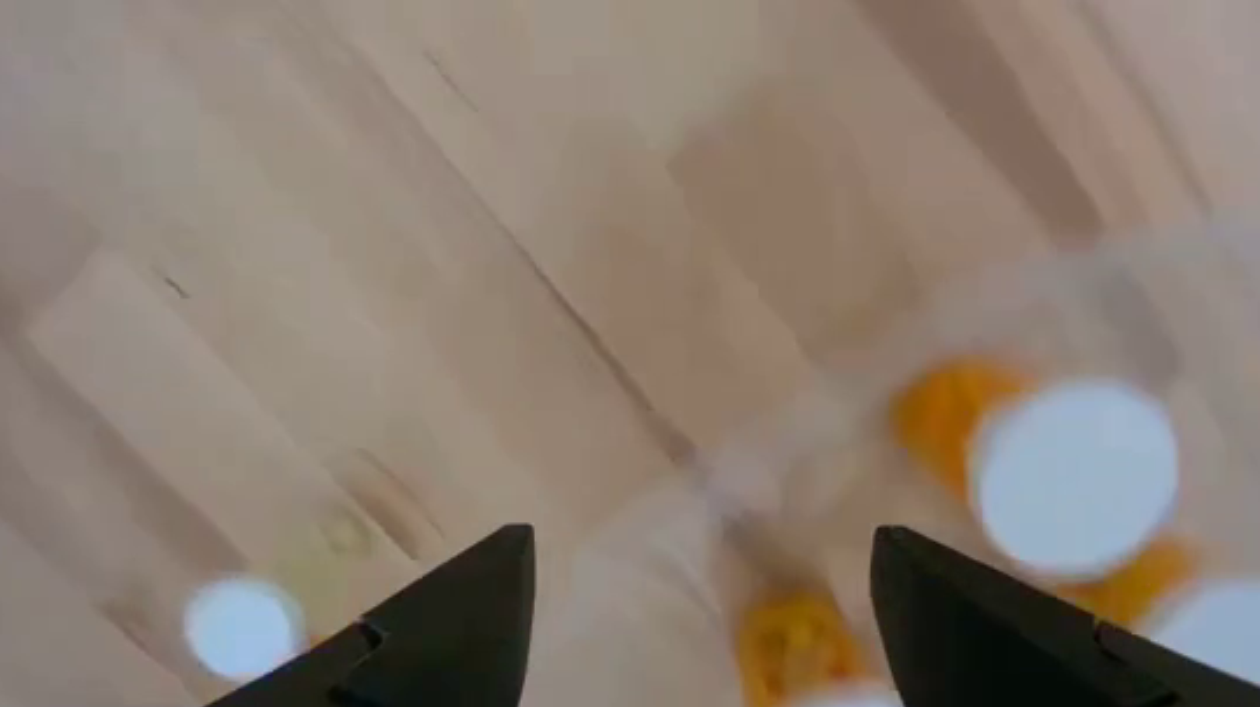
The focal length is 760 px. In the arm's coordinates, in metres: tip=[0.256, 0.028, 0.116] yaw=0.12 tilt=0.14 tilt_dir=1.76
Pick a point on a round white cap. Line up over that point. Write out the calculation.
Round white cap: at (1235, 621)
Going straight down, the gripper lands at: (680, 394)
Gap right in the image: about 0.131 m
Gap up in the image: about -0.042 m
Image right, in the arm's axes = (cos(yaw), sin(yaw)) = (cos(0.12), sin(0.12)) = (0.993, 0.120)
Image up, in the arm's axes = (-sin(yaw), cos(yaw)) = (-0.120, 0.993)
Move = gap right * image right + gap up * image up = 0.131 * (0.993, 0.120) + (-0.042) * (-0.120, 0.993) = (0.135, -0.026) m
New position = tip + move = (0.256, 0.028) + (0.135, -0.026) = (0.391, 0.002) m
Distance to move = sqrt(0.135^2 + (-0.026)^2) = 0.137 m
Already lined up (within 0.02 m)? 0.137 >= 0.02, so no
